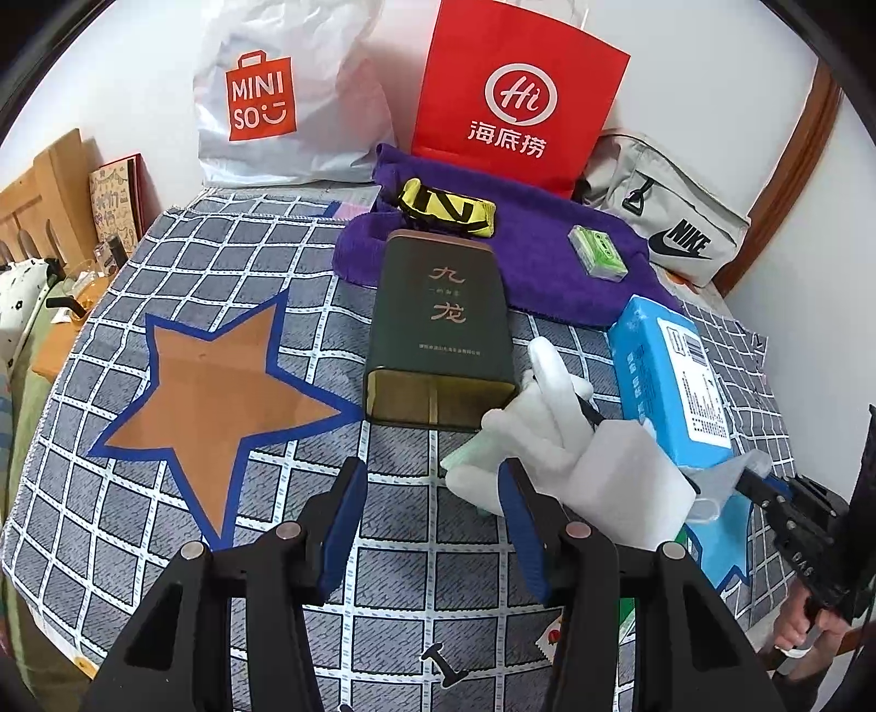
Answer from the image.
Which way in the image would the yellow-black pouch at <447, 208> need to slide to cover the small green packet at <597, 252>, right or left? right
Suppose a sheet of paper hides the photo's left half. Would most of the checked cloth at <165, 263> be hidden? yes
